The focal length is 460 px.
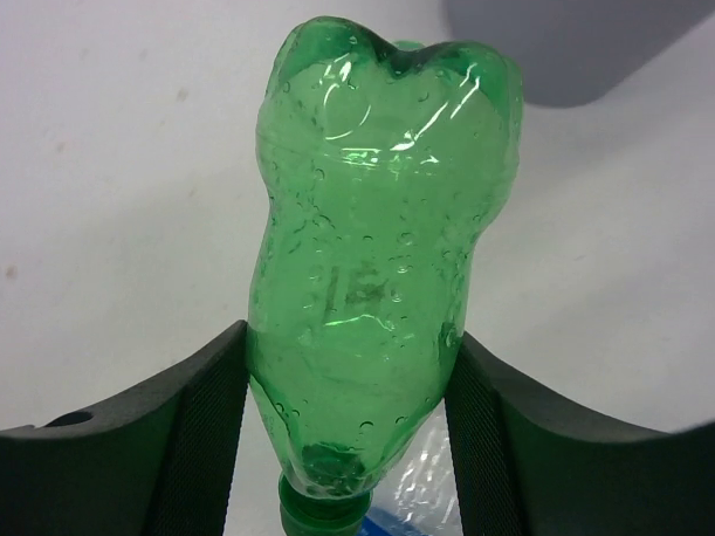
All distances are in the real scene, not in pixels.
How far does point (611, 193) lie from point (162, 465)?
456mm

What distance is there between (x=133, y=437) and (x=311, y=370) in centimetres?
4.4

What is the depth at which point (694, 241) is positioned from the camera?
1.394ft

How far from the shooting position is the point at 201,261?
1.163 ft

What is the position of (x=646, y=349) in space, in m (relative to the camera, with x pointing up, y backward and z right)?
(-0.071, -0.388, 0.253)

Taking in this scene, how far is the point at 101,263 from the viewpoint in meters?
0.344

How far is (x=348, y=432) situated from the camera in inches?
4.29

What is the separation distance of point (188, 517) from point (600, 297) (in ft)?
1.296

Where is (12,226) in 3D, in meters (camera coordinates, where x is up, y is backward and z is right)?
(0.031, -0.342, -0.256)

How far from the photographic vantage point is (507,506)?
7.7 cm

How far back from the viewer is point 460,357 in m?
0.116

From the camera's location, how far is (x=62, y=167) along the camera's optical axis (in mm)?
359

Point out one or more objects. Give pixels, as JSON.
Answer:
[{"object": "green bottle", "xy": [373, 261]}]

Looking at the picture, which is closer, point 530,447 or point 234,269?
point 530,447

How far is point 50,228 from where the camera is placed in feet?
1.132

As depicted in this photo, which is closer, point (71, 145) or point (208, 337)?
point (208, 337)

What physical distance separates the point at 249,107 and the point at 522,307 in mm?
289

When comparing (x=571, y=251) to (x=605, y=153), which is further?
(x=605, y=153)
